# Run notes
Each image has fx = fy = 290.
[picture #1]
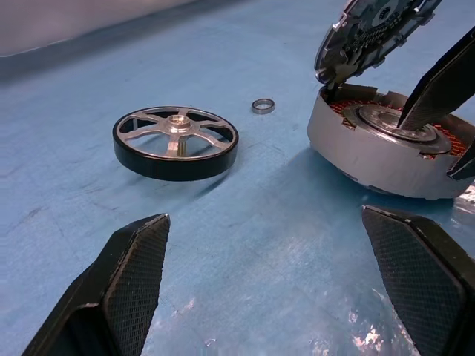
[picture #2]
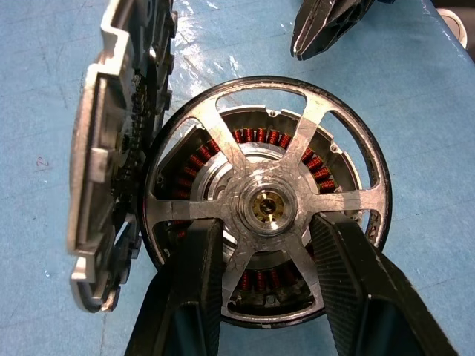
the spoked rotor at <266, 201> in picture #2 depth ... 87 mm
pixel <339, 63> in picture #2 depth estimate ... 183 mm
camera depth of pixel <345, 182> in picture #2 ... 108 mm
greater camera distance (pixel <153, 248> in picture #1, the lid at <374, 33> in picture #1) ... the lid at <374, 33> in picture #1
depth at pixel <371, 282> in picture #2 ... 62 mm
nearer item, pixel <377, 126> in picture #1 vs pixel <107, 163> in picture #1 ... pixel <377, 126> in picture #1
